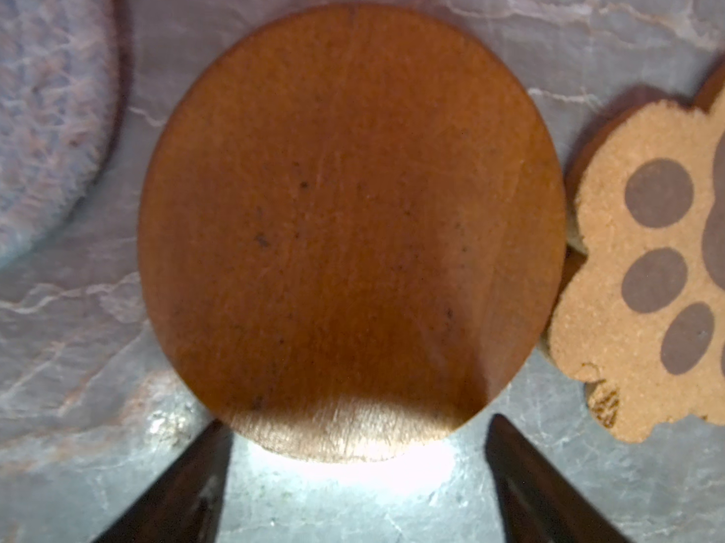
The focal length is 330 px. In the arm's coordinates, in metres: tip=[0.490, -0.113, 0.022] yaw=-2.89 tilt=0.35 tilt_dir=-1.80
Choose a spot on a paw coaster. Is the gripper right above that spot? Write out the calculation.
Paw coaster: pixel (704, 200)
Where the gripper would land: (356, 438)
Offset right in the image ≈ 0.111 m
Offset up in the image ≈ 0.062 m
Image right, in the arm's axes = (cos(yaw), sin(yaw)) = (cos(-2.89), sin(-2.89)) = (-0.969, -0.249)
Image up, in the arm's axes = (-sin(yaw), cos(yaw)) = (0.249, -0.969)
Move = offset right × image right + offset up × image up = 0.111 × (-0.969, -0.249) + 0.062 × (0.249, -0.969) = (-0.092, -0.088) m
Target = tip + move = (0.490, -0.113) + (-0.092, -0.088) = (0.398, -0.201) m
Distance to move = √((-0.092)² + (-0.088)²) = 0.127 m
Lined up (within 0.02 m)? 0.127 ≥ 0.02, so no
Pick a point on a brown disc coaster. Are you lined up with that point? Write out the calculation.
Brown disc coaster: pixel (354, 208)
Where the gripper would land: (356, 438)
Offset right in the image ≈ -0.001 m
Offset up in the image ≈ 0.061 m
Image right, in the arm's axes = (cos(yaw), sin(yaw)) = (cos(-2.89), sin(-2.89)) = (-0.969, -0.249)
Image up, in the arm's axes = (-sin(yaw), cos(yaw)) = (0.249, -0.969)
Move = offset right × image right + offset up × image up = -0.001 × (-0.969, -0.249) + 0.061 × (0.249, -0.969) = (0.016, -0.059) m
Target = tip + move = (0.490, -0.113) + (0.016, -0.059) = (0.506, -0.172) m
Distance to move = √(0.016² + (-0.059)²) = 0.061 m
Lined up (within 0.02 m)? 0.061 ≥ 0.02, so no
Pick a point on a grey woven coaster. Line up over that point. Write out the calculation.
Grey woven coaster: pixel (3, 38)
Where the gripper would land: (356, 438)
Offset right in the image ≈ -0.072 m
Offset up in the image ≈ 0.094 m
Image right, in the arm's axes = (cos(yaw), sin(yaw)) = (cos(-2.89), sin(-2.89)) = (-0.969, -0.249)
Image up, in the arm's axes = (-sin(yaw), cos(yaw)) = (0.249, -0.969)
Move = offset right × image right + offset up × image up = -0.072 × (-0.969, -0.249) + 0.094 × (0.249, -0.969) = (0.093, -0.073) m
Target = tip + move = (0.490, -0.113) + (0.093, -0.073) = (0.583, -0.186) m
Distance to move = √(0.093² + (-0.073)²) = 0.118 m
Lined up to begin with (within 0.02 m)? 0.118 ≥ 0.02, so no
